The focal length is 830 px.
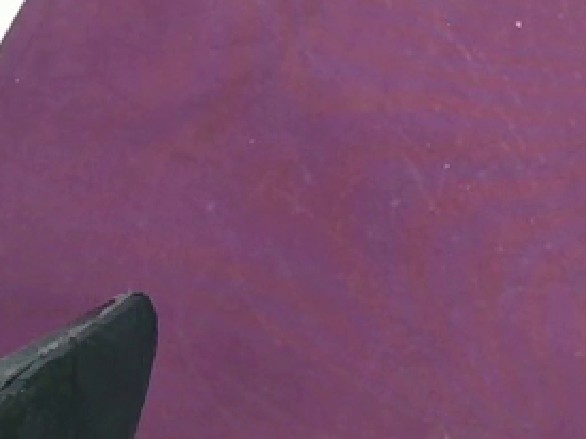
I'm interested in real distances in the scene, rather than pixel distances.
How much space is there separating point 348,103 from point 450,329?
3.05 inches

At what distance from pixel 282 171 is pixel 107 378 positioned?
13.2 centimetres

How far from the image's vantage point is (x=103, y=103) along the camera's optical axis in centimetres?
26.1

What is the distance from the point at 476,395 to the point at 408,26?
11.9 centimetres

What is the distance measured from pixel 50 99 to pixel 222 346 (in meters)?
0.09

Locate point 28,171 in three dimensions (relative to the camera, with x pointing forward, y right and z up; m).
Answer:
(0.258, -0.076, 0.014)

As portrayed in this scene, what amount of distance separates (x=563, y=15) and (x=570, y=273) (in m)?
0.09

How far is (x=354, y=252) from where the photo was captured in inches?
10.13

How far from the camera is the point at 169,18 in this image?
0.865 ft

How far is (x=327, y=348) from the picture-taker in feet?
0.83

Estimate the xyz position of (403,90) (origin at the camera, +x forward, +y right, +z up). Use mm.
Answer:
(263, 35, 41)

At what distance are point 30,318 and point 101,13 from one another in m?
0.09

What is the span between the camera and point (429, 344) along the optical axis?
0.837 feet

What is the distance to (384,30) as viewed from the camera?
26.5 centimetres

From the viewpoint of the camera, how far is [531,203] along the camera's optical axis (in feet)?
0.85

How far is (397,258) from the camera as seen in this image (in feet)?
0.84

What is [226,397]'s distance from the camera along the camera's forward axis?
0.25 m

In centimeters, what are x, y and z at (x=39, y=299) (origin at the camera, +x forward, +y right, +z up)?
(25.5, -7.1, -2.2)
